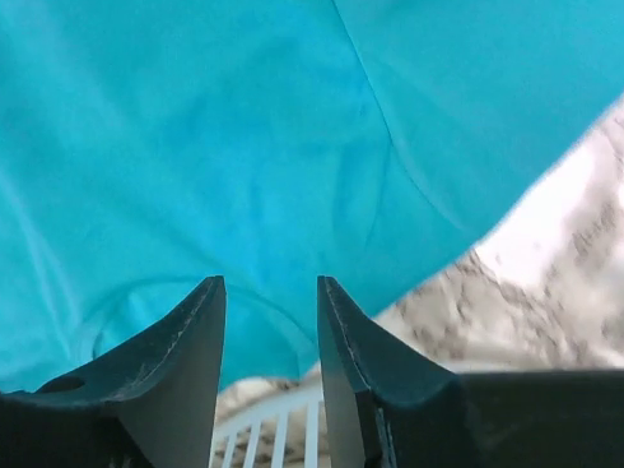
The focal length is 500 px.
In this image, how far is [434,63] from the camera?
0.720 feet

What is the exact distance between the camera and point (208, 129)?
0.236 meters

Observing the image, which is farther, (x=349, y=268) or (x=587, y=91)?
(x=349, y=268)

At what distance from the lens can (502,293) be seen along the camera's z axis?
304mm

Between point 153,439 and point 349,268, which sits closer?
point 153,439

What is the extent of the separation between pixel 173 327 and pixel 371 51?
0.526 ft

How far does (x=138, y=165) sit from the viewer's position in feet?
0.813

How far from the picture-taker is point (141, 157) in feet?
0.804

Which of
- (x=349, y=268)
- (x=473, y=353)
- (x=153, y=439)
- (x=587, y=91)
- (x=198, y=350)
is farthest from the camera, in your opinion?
(x=473, y=353)

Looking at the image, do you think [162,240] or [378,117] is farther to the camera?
[162,240]

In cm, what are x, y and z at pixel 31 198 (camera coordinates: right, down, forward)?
(-15.1, -1.9, 26.0)

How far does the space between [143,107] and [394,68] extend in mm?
116

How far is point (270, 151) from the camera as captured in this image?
0.801 ft

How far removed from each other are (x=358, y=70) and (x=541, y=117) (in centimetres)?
8.9

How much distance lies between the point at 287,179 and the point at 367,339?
0.551 ft

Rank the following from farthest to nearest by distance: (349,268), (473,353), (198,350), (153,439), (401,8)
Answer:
(473,353) → (349,268) → (401,8) → (198,350) → (153,439)

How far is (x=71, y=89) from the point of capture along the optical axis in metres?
0.225

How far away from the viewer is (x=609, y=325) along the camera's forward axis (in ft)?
1.046

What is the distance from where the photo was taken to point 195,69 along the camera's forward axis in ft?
0.716

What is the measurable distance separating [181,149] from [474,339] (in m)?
0.219

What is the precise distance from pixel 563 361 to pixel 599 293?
0.062 metres

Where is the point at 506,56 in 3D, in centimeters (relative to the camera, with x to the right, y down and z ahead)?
(8.4, -7.7, 21.8)

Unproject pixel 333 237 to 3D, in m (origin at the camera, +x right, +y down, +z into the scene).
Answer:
(0.011, 0.002, 0.277)
